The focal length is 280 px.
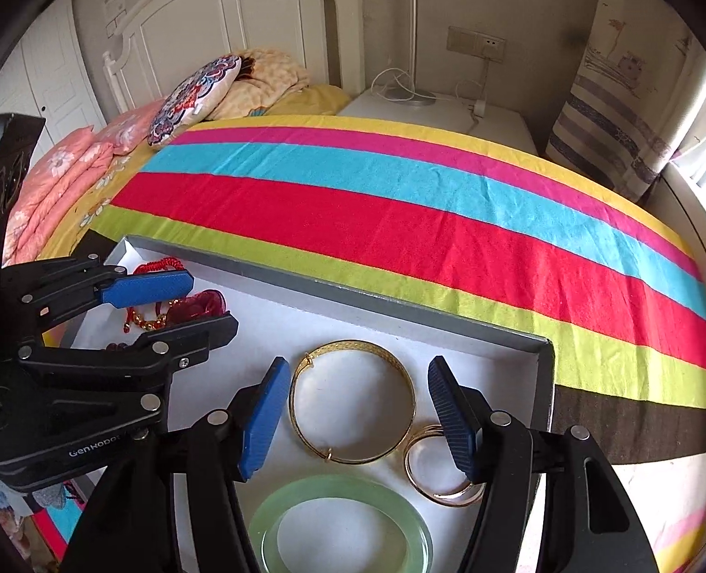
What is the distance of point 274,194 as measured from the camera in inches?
8.71

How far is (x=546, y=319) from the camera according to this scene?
14.4 cm

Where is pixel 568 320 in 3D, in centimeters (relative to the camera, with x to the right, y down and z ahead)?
(13.8, 2.1, 14.2)

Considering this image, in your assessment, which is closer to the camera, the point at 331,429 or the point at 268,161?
the point at 331,429

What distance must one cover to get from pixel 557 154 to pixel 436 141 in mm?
474

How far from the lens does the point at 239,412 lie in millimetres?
78

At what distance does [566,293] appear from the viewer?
15.3cm

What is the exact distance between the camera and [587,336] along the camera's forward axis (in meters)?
0.135

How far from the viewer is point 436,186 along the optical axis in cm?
21.5

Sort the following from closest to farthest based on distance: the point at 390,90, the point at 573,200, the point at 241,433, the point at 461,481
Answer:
the point at 241,433 < the point at 461,481 < the point at 573,200 < the point at 390,90

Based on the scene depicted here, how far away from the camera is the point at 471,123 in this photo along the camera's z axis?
0.586 metres

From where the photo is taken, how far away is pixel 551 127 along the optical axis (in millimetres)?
643

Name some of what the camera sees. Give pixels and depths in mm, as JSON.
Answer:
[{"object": "tray", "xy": [543, 357], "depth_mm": 105}]

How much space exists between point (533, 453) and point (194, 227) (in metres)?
0.259

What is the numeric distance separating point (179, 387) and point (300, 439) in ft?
0.254

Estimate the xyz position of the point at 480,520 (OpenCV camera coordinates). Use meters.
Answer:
(0.026, 0.049, 0.039)

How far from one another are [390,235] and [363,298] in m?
0.074

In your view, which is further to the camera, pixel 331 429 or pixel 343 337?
pixel 343 337
